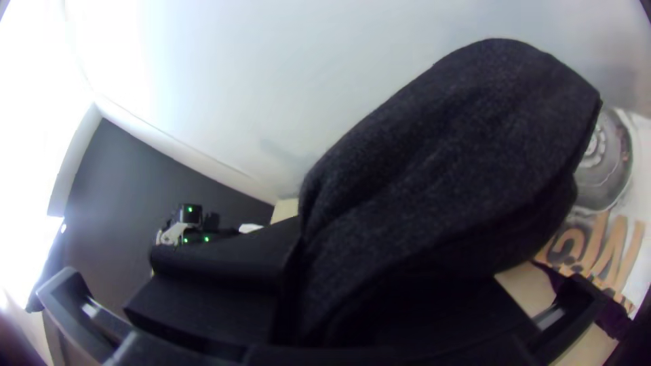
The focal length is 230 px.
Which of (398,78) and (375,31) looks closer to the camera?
(375,31)

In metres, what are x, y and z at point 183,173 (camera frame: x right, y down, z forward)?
(-1.081, 0.140, 1.529)

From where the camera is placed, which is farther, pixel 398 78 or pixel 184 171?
pixel 184 171

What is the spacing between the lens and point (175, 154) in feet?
4.377

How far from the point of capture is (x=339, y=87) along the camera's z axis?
473 mm

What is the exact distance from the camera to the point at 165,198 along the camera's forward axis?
1.399 m

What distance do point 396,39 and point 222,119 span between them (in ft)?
2.005

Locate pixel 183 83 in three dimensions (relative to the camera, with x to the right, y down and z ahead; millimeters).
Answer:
(-431, -219, 585)

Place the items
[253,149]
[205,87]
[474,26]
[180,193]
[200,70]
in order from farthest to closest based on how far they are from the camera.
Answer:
1. [180,193]
2. [253,149]
3. [205,87]
4. [200,70]
5. [474,26]

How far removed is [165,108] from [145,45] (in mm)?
373

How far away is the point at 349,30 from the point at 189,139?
98.4cm

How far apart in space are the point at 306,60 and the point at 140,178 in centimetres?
161.8

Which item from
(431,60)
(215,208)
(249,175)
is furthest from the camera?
(215,208)

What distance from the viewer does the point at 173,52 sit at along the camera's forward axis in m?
0.463

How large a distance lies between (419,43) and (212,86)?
52.6cm

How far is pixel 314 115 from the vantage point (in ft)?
1.922

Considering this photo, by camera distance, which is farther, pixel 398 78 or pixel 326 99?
pixel 326 99

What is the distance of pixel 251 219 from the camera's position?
5.895 feet

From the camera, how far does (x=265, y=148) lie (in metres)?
0.852

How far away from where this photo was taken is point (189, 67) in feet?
1.676

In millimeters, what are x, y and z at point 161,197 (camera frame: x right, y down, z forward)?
(-1207, 310, 1383)

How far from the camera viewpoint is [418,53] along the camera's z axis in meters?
0.344

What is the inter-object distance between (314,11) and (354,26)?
0.227 ft
